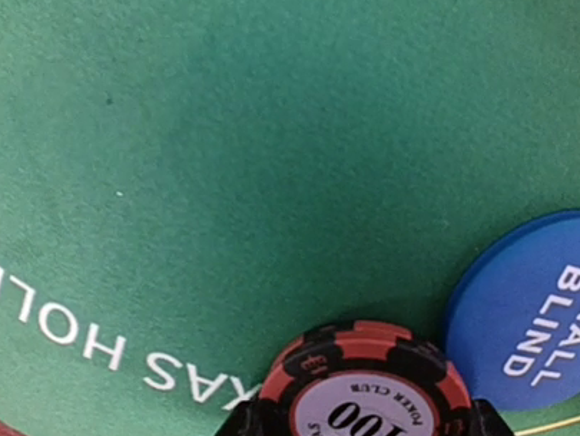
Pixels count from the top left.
Q: In the actual world, the spot at pixel <22, 178> is how far from the spot at pixel <27, 99>?
A: 1.5 centimeters
Q: Determine whether the spot at pixel <297, 390> is positioned at a distance of less than 20 centimeters from the camera.
(A) No
(B) Yes
A: (B) Yes
Q: At what distance from the camera does the spot at pixel <25, 389> appear?
(A) 10.4 centimeters
(B) 17.3 centimeters
A: (A) 10.4 centimeters
Q: In this image, is the spot at pixel <27, 99> over 10 centimeters away from the camera?
(A) Yes
(B) No
A: (B) No
